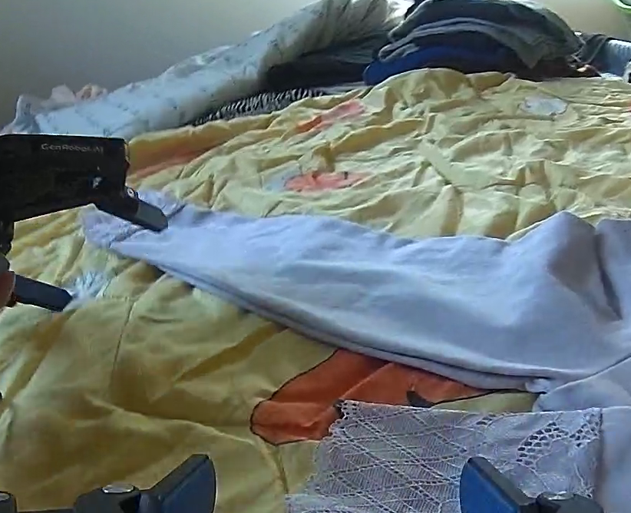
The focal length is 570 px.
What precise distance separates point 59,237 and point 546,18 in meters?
0.720

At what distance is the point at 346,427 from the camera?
219 millimetres

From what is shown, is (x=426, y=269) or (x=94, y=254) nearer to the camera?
(x=426, y=269)

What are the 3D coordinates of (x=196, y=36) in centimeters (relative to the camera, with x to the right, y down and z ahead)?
(-44.9, -84.3, 203.7)

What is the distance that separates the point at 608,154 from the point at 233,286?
1.134 feet

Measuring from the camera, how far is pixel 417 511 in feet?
0.583

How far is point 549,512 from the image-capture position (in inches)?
3.36

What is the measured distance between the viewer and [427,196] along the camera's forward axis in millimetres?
412

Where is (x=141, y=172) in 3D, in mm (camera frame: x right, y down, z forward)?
(-213, -107, 680)

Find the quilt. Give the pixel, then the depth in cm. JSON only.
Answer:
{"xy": [423, 140], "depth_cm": 54.0}

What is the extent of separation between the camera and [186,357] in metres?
0.289

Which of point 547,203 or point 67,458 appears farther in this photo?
point 547,203

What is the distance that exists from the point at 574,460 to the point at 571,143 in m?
0.396

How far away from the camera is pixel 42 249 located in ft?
1.601

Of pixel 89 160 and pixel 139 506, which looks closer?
pixel 139 506

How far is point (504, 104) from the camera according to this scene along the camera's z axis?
64.3 centimetres

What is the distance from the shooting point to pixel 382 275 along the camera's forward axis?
319 mm

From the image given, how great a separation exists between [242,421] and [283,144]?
41.8 centimetres
